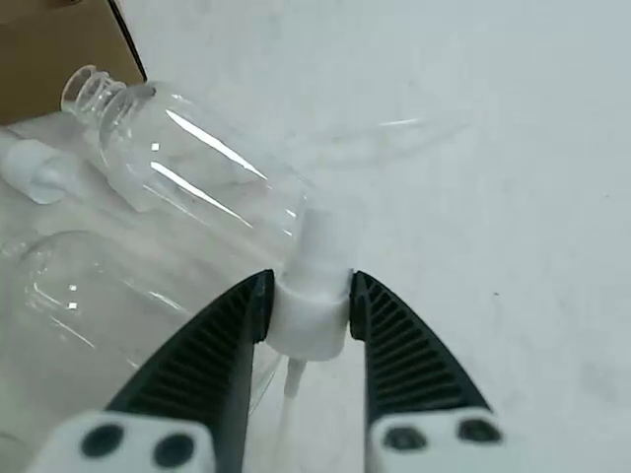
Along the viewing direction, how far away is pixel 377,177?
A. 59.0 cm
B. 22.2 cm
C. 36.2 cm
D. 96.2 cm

B

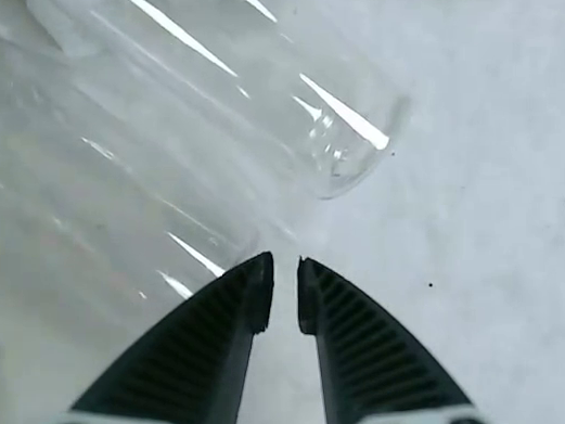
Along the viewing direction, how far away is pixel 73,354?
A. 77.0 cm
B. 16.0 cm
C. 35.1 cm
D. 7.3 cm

B

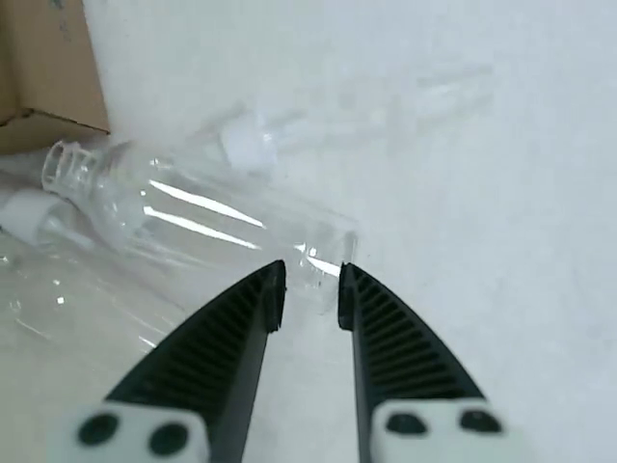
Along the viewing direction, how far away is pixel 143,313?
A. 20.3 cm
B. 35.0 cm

A

